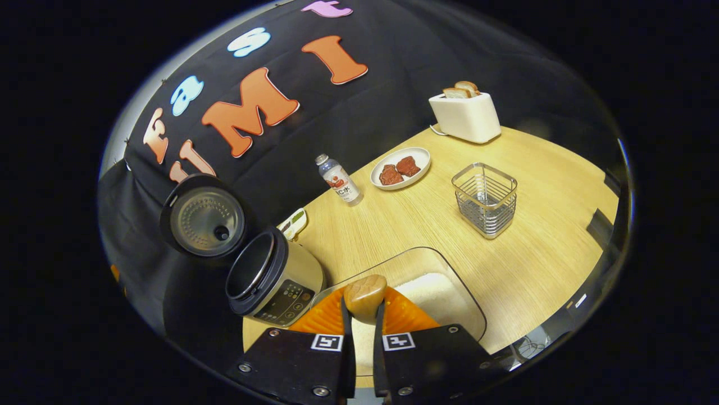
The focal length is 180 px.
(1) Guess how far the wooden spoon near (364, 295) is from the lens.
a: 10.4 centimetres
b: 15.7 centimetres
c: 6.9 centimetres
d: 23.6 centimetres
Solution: a
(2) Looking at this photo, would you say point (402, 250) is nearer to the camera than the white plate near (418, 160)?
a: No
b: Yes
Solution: b
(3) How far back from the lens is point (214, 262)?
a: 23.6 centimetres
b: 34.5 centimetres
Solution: b
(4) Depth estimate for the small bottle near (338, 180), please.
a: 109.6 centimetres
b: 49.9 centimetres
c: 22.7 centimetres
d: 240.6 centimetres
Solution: b
